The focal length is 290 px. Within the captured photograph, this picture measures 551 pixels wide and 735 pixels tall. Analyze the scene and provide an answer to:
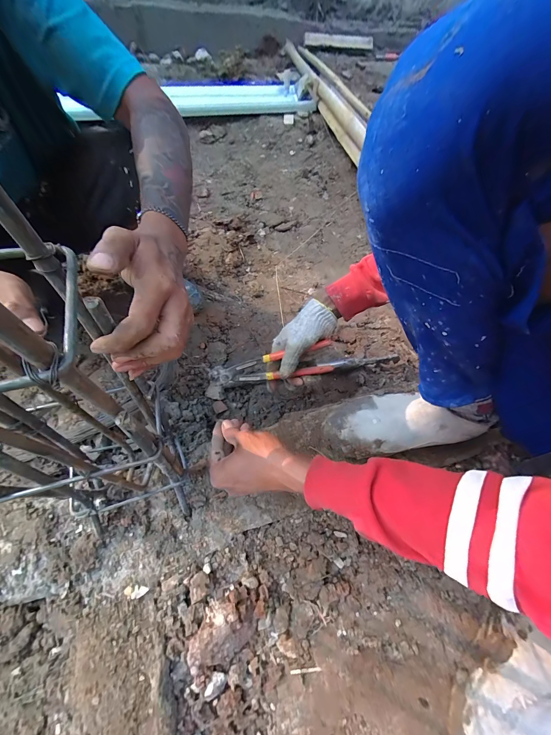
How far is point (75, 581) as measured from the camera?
381 millimetres

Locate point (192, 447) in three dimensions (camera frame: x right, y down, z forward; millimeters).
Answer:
(-158, 153, 554)

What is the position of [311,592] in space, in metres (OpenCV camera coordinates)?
(0.051, 0.320, 0.413)

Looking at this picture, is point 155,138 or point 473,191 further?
point 155,138

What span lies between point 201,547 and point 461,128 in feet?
1.64

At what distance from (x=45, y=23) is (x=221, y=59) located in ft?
4.37

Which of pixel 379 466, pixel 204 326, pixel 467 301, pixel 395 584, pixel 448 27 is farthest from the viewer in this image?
pixel 204 326

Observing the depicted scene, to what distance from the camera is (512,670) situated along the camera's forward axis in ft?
1.10

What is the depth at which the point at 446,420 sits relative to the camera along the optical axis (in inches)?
16.50

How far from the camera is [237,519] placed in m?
0.43

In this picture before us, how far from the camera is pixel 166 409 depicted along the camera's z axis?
0.61 meters

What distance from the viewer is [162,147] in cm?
31.4

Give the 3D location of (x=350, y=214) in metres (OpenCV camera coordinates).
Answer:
(0.257, -0.527, 1.001)

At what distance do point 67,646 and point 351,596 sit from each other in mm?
371

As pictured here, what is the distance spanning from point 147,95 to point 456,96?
346 millimetres

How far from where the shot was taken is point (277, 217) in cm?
99.1

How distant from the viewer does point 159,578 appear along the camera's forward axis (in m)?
0.40

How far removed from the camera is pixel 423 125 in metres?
0.14

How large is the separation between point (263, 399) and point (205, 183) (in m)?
0.89

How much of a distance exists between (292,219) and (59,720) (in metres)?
1.16

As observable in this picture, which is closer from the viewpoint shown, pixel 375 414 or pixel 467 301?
pixel 467 301

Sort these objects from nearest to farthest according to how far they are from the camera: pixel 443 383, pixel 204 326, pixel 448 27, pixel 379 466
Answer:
pixel 448 27 < pixel 379 466 < pixel 443 383 < pixel 204 326

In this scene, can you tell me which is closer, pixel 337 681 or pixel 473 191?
pixel 473 191
